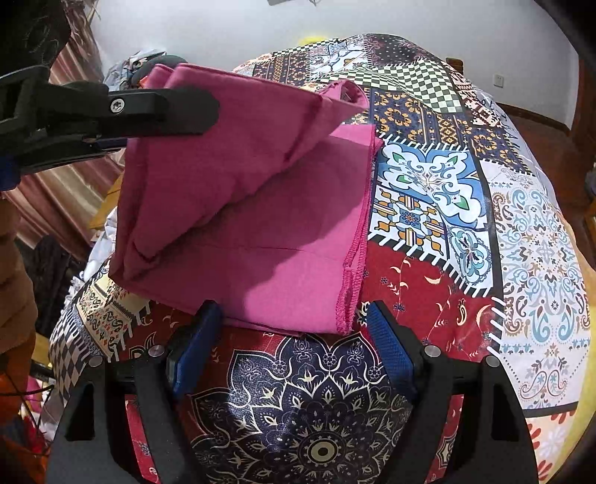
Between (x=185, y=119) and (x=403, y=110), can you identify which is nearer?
(x=185, y=119)

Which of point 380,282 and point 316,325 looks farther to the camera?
point 380,282

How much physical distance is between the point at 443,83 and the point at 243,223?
450mm

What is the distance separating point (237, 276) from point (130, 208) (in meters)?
0.066

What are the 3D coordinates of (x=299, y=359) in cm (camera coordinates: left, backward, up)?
(-0.3, -9.4, -5.1)

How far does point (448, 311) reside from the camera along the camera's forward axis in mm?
120

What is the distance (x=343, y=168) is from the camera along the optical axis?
0.172 m

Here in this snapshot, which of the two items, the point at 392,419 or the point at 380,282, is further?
the point at 380,282

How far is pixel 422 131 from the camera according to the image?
0.257 m

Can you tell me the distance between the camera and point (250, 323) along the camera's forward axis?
10.6 centimetres

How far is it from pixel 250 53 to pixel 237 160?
1629mm

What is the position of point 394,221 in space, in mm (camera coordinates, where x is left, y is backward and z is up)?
(-75, -156, 18)

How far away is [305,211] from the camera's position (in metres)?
0.145

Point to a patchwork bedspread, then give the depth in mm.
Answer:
(428, 175), 229 mm

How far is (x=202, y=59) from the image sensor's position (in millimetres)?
1156

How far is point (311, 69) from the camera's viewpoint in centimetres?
53.1

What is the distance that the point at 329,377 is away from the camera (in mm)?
89

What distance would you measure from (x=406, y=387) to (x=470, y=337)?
4.30 inches
